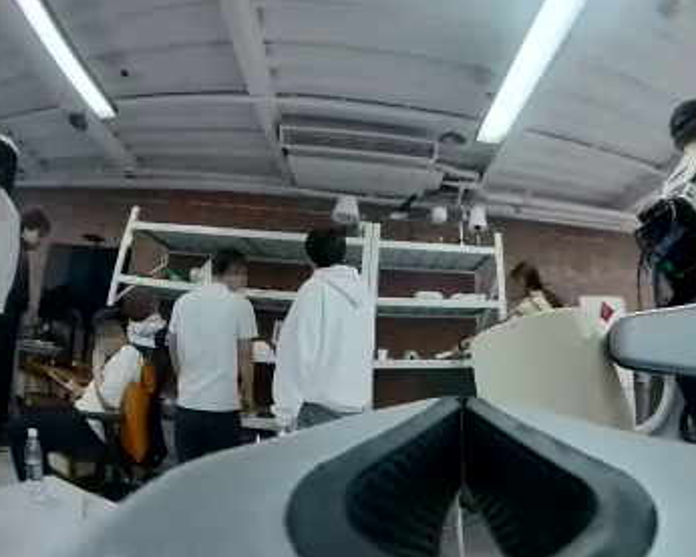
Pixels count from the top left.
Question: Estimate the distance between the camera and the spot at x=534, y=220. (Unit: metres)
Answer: 2.98

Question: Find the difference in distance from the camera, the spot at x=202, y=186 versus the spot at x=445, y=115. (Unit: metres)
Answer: 1.19

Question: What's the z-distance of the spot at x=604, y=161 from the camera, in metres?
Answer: 2.24

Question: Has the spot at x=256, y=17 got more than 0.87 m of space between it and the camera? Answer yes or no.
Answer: yes

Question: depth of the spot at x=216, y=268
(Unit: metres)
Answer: 1.95

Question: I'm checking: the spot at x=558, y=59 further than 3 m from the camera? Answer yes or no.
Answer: no

